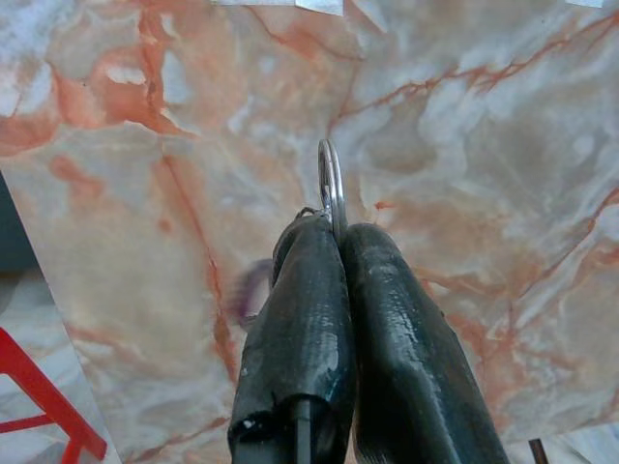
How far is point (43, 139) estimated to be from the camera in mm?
276

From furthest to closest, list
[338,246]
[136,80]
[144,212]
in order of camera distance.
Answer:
[144,212] > [136,80] > [338,246]

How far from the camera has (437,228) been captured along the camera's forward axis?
0.387m

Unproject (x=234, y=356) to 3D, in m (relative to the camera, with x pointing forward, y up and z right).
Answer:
(0.422, -0.147, -0.078)

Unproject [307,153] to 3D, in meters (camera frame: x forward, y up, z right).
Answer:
(0.321, 0.056, 0.000)

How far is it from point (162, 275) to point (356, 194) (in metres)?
0.188

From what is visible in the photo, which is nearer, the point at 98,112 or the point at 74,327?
the point at 98,112

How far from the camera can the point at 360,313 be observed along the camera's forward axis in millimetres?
65

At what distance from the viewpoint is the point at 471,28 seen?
298mm

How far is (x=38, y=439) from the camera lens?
87.4 cm

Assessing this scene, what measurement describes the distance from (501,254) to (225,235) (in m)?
0.296

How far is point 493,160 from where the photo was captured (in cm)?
36.2

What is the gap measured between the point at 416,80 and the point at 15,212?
0.329m

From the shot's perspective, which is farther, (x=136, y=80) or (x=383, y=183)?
(x=383, y=183)

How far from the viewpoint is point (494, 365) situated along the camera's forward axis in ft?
1.749

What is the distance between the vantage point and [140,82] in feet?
0.889

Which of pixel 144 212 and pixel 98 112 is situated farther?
pixel 144 212

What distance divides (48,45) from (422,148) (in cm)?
28.3

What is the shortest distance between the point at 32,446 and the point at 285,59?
103.5 centimetres

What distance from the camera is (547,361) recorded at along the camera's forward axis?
554 mm

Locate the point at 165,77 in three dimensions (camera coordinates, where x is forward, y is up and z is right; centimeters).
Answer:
(27.3, 9.9, -9.8)

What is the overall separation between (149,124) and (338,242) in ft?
0.805

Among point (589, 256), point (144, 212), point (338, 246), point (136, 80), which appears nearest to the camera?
point (338, 246)
